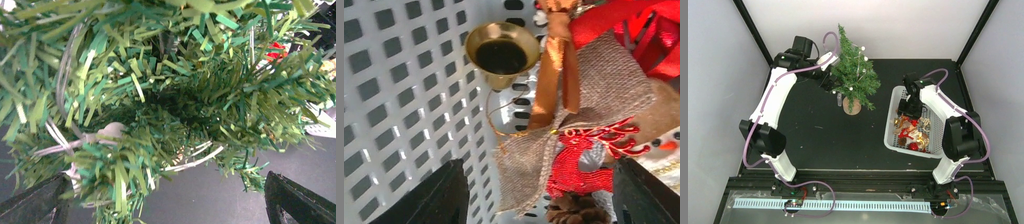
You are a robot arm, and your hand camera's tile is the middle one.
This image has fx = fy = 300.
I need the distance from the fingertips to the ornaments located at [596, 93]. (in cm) Approximately 5.9 centimetres
